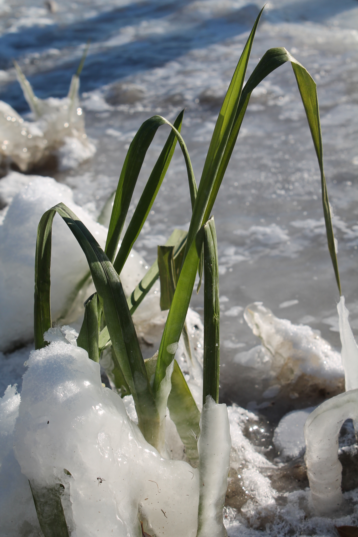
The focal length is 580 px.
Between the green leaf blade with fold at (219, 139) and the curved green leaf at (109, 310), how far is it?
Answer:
About 155mm
